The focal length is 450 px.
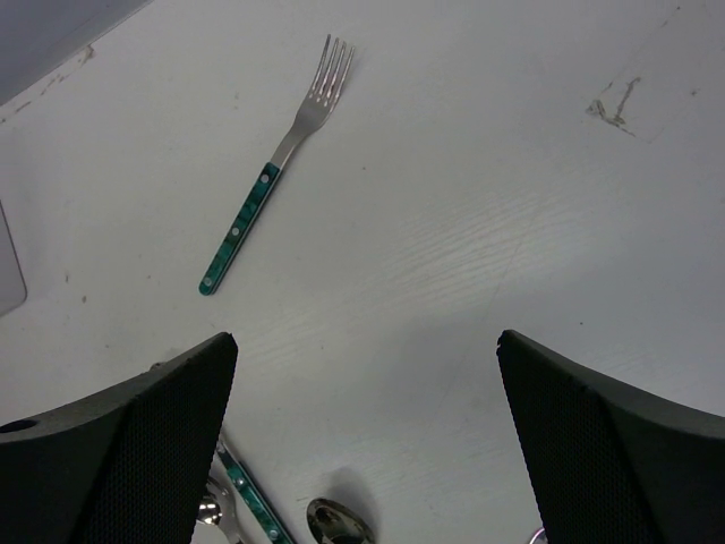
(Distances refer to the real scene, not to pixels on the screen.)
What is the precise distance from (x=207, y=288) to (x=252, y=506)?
16.8 cm

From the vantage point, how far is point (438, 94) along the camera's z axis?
31.2 cm

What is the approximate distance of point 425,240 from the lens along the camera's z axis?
313 mm

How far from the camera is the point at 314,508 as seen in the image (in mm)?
299

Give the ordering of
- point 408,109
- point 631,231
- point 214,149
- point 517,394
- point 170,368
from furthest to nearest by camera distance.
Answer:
point 214,149 → point 408,109 → point 631,231 → point 517,394 → point 170,368

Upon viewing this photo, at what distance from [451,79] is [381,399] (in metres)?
0.231

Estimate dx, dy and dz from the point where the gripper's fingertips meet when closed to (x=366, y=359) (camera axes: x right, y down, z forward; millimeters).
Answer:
(-2, 40, 173)

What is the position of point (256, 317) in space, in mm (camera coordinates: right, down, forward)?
(-89, 30, 345)

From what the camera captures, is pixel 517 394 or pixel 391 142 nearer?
pixel 517 394

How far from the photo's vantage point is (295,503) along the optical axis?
334 mm

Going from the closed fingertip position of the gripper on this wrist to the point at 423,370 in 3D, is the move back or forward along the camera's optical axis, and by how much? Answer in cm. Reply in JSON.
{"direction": "forward", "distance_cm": 16.2}

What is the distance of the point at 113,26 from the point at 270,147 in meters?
0.195

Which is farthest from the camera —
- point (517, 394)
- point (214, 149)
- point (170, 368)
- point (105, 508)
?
point (214, 149)

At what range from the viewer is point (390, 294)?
1.045 feet

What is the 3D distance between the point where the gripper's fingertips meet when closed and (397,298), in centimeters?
16.9

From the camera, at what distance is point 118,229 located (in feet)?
1.248

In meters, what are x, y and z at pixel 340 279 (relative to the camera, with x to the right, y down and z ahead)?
(-0.023, 0.000, 0.328)

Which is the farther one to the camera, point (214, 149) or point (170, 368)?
point (214, 149)

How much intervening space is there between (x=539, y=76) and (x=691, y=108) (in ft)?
0.306

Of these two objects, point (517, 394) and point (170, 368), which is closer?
point (170, 368)

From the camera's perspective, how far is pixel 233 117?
1.159 feet

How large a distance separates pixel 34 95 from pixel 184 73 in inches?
6.37

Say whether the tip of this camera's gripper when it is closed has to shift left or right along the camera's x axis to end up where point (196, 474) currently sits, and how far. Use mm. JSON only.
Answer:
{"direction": "left", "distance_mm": 44}

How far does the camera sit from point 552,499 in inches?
4.24

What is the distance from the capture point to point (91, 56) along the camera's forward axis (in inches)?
15.39

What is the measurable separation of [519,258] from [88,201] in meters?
0.364

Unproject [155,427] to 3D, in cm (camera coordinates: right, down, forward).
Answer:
(-4.6, 3.2, 9.4)
